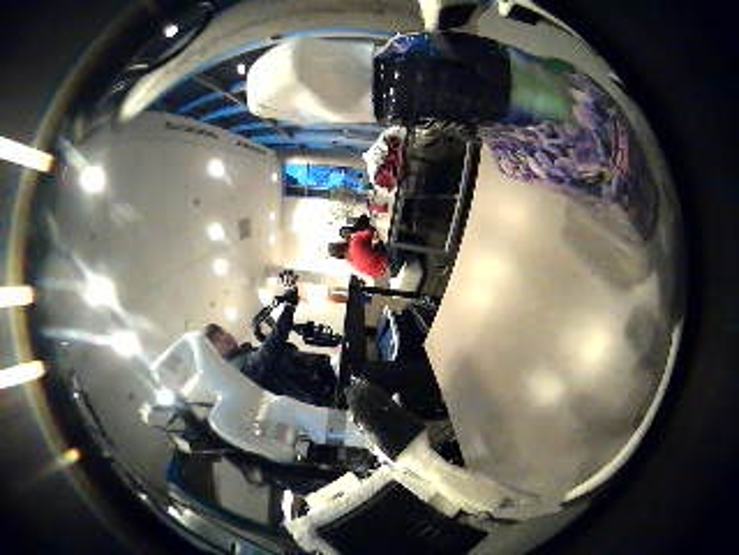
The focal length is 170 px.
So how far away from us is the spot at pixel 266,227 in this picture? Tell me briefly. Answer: Maybe 5.33 meters.
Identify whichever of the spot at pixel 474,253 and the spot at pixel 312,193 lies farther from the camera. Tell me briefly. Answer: I think the spot at pixel 312,193.
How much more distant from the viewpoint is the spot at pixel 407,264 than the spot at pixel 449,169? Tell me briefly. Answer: It's 0.46 meters deeper.
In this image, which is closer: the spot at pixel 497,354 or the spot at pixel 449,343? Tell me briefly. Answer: That would be the spot at pixel 497,354.
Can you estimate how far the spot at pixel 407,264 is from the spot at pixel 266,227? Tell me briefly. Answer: Approximately 5.36 meters.
